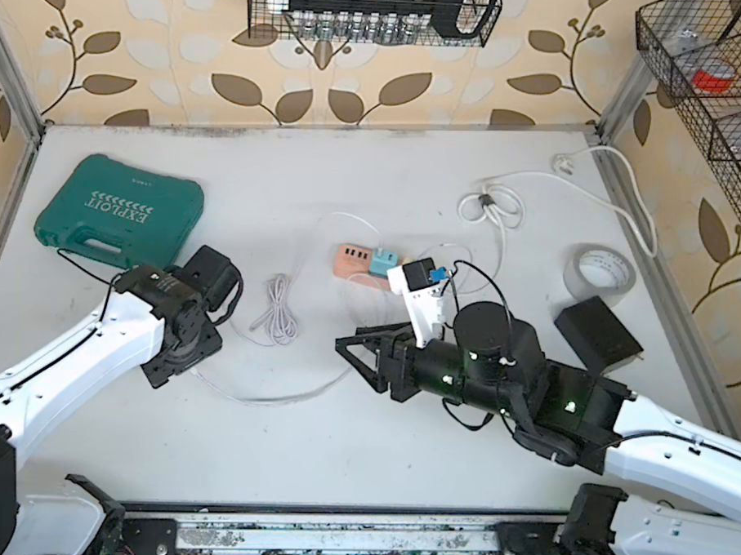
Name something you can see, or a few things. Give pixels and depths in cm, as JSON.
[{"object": "white tape roll", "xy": [595, 270], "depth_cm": 100.8}, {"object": "white power strip cord", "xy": [604, 170], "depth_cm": 118.1}, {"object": "green plastic tool case", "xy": [101, 206], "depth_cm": 104.1}]
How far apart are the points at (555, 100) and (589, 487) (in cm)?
75.6
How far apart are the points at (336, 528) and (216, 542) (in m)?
0.15
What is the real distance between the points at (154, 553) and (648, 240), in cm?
97.8
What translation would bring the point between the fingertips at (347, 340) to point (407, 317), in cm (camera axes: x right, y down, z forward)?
5.6, -4.4, -7.5
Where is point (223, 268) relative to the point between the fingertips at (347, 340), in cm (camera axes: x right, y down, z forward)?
-14.6, -9.2, -3.4
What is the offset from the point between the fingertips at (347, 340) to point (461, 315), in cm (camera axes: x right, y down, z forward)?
9.4, -6.1, -14.5
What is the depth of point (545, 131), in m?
1.22
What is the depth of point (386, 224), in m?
1.07
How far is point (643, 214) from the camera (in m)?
1.15
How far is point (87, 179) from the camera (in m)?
1.09
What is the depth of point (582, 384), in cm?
56.1
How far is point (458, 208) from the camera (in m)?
1.09
